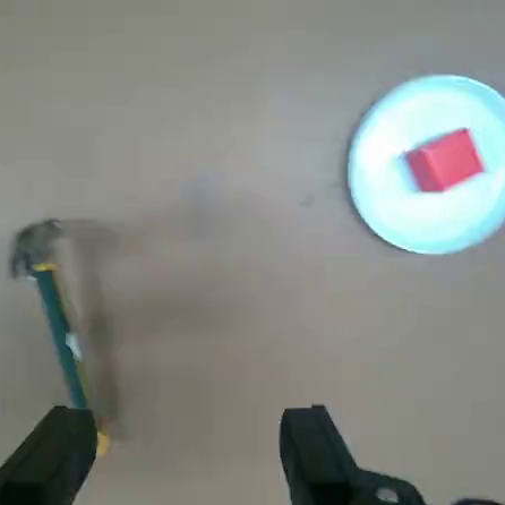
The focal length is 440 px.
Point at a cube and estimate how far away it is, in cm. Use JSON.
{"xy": [441, 159], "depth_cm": 43.3}
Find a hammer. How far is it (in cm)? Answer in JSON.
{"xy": [57, 322], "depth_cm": 47.0}
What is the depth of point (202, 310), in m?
0.517
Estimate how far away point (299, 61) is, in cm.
46.4
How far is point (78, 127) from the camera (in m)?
0.483
